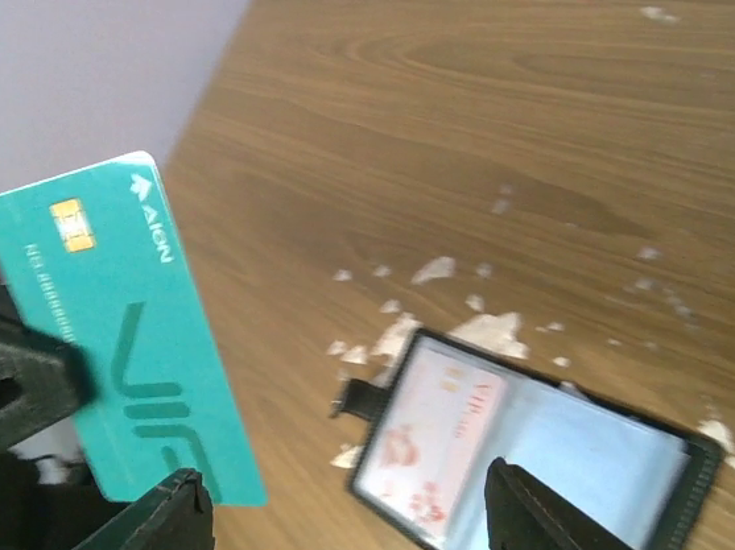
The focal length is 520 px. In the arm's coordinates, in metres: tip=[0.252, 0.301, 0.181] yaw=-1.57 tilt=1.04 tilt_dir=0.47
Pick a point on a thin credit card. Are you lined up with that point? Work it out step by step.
Thin credit card: at (85, 243)
Spot straight below the gripper: (595, 521)
Gap right in the image ≈ -0.043 m
Gap up in the image ≈ 0.053 m
Image right, in the arm's axes = (cos(yaw), sin(yaw)) = (cos(-1.57), sin(-1.57)) = (0.001, -1.000)
Image up, in the arm's axes = (-sin(yaw), cos(yaw)) = (1.000, 0.001)
Move = gap right × image right + gap up × image up = -0.043 × (0.001, -1.000) + 0.053 × (1.000, 0.001) = (0.053, 0.043) m
New position = tip + move = (0.252, 0.301) + (0.053, 0.043) = (0.305, 0.344) m
Length of the move = √(0.053² + 0.043²) = 0.068 m
Lined up (within 0.02 m)? 0.068 ≥ 0.02, so no
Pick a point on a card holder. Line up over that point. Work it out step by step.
Card holder: at (366, 401)
Spot straight below the gripper: (595, 521)
Gap right in the image ≈ -0.117 m
Gap up in the image ≈ 0.072 m
Image right, in the arm's axes = (cos(yaw), sin(yaw)) = (cos(-1.57), sin(-1.57)) = (0.001, -1.000)
Image up, in the arm's axes = (-sin(yaw), cos(yaw)) = (1.000, 0.001)
Move = gap right × image right + gap up × image up = -0.117 × (0.001, -1.000) + 0.072 × (1.000, 0.001) = (0.072, 0.117) m
New position = tip + move = (0.252, 0.301) + (0.072, 0.117) = (0.324, 0.418) m
Length of the move = √(0.072² + 0.117²) = 0.137 m
Lined up to begin with (within 0.02 m)? 0.137 ≥ 0.02, so no
